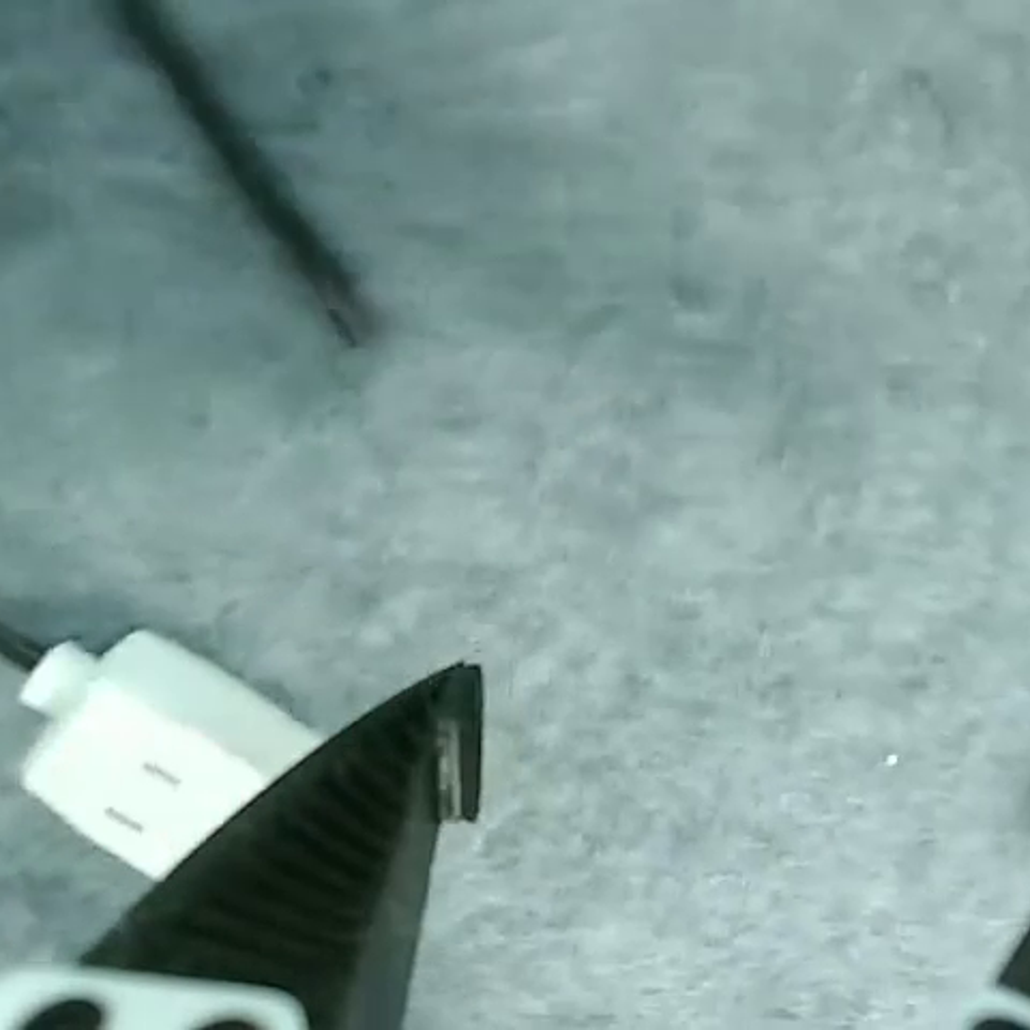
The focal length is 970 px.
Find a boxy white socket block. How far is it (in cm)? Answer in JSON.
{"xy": [157, 745], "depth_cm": 15.4}
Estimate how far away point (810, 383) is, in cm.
14.3
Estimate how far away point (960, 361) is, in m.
0.14
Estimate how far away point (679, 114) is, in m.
0.13
